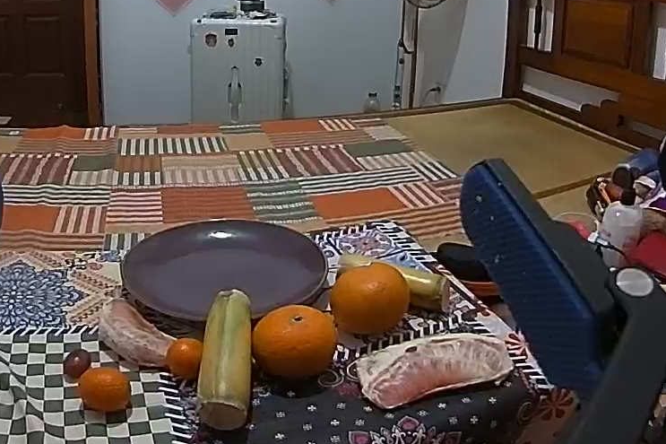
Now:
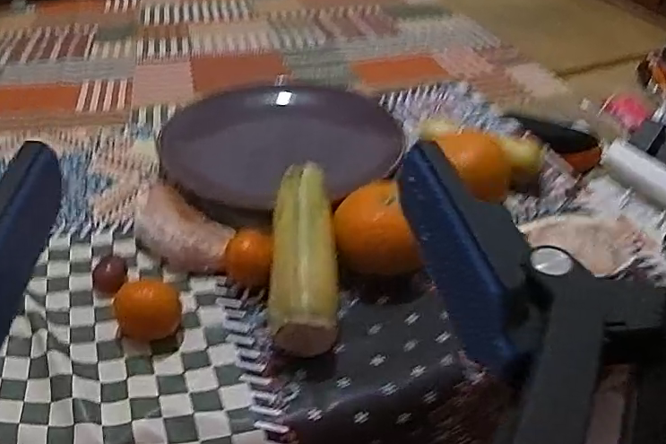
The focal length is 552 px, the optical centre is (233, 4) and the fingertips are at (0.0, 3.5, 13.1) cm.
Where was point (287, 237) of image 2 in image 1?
[213, 342]
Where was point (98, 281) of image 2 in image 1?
[67, 369]
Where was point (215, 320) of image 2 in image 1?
[157, 402]
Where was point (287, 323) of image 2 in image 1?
[207, 403]
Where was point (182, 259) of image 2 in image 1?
[135, 356]
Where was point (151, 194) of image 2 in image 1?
[113, 306]
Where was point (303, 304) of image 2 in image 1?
[220, 390]
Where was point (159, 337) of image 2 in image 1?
[112, 410]
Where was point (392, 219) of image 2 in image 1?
[298, 333]
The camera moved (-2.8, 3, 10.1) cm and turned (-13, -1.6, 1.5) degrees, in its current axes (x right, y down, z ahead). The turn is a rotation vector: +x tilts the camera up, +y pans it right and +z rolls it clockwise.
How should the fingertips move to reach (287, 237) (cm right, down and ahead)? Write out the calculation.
Match in image 1: (213, 342)
Lens distortion: too large to triangulate
Estimated depth ≈ 28.2 cm
Right of the camera ≈ 2.9 cm
Down from the camera ≈ 12.7 cm
Offset = (right, down, depth) - fingertips = (2.9, 12.7, 28.2) - (0.0, 3.5, 13.1) = (2.9, 9.2, 15.1) cm
Between the fingers? no
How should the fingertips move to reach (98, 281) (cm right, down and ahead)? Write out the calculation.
Match in image 1: (67, 369)
Lens distortion: too large to triangulate
Estimated depth ≈ 29.0 cm
Right of the camera ≈ -8.0 cm
Down from the camera ≈ 16.3 cm
Offset = (right, down, depth) - fingertips = (-8.0, 16.3, 29.0) - (0.0, 3.5, 13.1) = (-8.0, 12.8, 15.9) cm
Between the fingers? no
